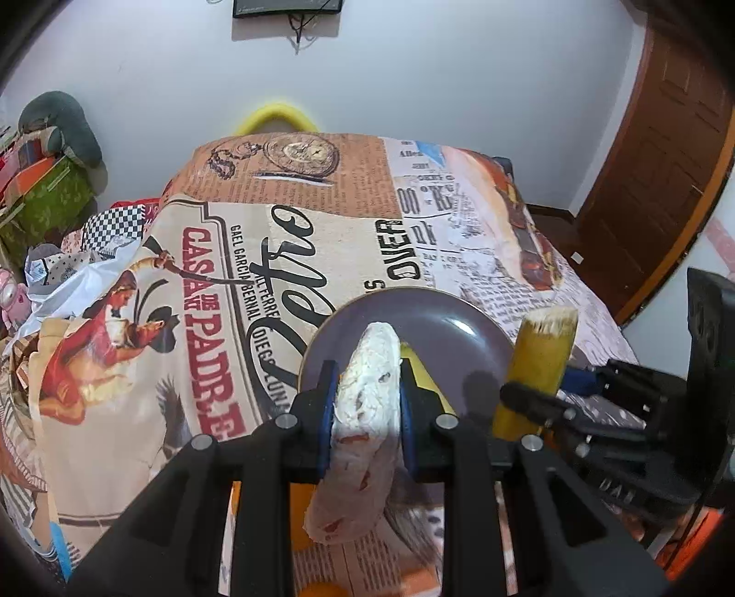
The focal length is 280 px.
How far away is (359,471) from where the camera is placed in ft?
0.263

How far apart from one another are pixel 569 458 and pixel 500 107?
5.040 feet

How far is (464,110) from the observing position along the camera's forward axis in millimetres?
1080

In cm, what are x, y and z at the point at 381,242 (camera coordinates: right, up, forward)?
(1.7, 7.0, 36.3)

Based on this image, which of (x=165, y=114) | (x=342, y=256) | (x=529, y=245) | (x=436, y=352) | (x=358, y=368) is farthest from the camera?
(x=165, y=114)

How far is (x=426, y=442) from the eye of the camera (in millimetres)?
72

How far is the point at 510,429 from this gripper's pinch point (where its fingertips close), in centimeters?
10.3

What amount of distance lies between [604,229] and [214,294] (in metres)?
2.252

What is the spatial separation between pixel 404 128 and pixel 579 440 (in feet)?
4.343

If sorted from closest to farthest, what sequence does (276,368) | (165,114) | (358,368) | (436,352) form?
(358,368) → (276,368) → (436,352) → (165,114)

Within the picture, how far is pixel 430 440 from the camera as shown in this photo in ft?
0.238

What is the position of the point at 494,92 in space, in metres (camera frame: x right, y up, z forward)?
(0.613, 0.989, 1.009)

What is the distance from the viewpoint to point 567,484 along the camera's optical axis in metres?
0.045

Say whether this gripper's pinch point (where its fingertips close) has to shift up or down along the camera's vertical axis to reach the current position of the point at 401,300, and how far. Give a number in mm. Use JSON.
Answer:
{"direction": "up", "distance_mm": 31}

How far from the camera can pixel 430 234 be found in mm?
380

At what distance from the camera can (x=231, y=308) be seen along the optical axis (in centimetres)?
25.6

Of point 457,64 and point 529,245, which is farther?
point 457,64

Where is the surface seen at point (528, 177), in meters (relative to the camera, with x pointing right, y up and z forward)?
(1.009, 0.754, 1.467)

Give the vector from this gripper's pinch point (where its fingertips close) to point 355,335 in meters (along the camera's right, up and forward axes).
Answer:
(-0.011, 0.001, 0.107)

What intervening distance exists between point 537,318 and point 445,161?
0.420 m

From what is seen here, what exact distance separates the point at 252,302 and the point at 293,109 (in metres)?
1.043

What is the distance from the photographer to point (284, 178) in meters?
0.371

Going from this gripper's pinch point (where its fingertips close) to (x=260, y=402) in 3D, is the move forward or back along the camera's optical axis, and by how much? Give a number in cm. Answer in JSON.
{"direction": "forward", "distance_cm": 6.5}

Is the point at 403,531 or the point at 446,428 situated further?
the point at 403,531

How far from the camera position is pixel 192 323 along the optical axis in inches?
8.79

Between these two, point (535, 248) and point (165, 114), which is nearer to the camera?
point (535, 248)

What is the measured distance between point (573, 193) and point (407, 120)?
151.1 centimetres
